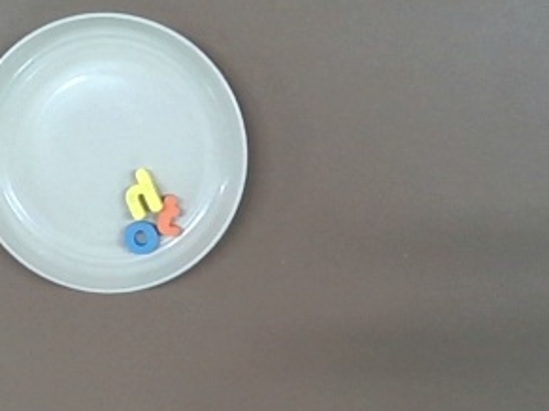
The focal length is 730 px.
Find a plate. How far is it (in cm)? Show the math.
Position in the image: (97, 98)
Endpoints: (106, 14), (106, 291)
Size in pixels = 291 - 14 = 277 px
Real size ≈ 19.7 cm
Distance from the camera = focal length * real size / size in pixels = 730 * 19.7 / 277 = 51.9 cm
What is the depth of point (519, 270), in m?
0.555
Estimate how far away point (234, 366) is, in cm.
57.6
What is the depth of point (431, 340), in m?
0.569
